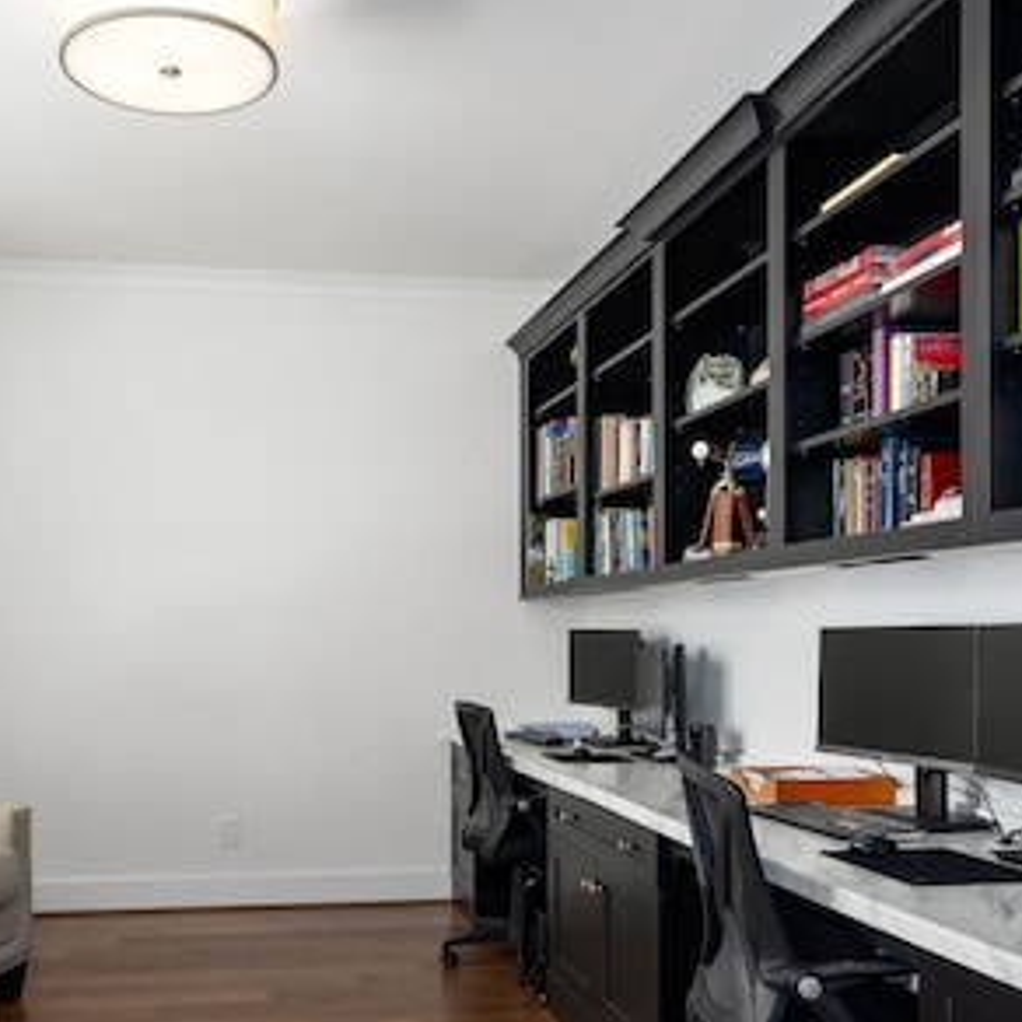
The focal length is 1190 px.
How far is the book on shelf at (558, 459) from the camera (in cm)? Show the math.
Edge pixels: (557, 418), (555, 497)
True span ~ 31.3 cm
Span in pixels = sqrt((557 - 555)**2 + (497 - 418)**2) = 79 px
Depth = focal length * true span / span in pixels = 1190 * 31.3 / 79 = 471.5 cm
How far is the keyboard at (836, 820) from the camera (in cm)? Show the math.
Edge pixels: (760, 815), (912, 822)
True span ~ 33.7 cm
Span in pixels = sqrt((912 - 760)**2 + (822 - 815)**2) = 152 px
Depth = focal length * true span / span in pixels = 1190 * 33.7 / 152 = 263.8 cm
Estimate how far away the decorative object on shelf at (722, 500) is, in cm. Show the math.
Edge pixels: (731, 442), (724, 557)
True span ~ 32.0 cm
Span in pixels = sqrt((731 - 724)**2 + (557 - 442)**2) = 115 px
Depth = focal length * true span / span in pixels = 1190 * 32.0 / 115 = 331.1 cm
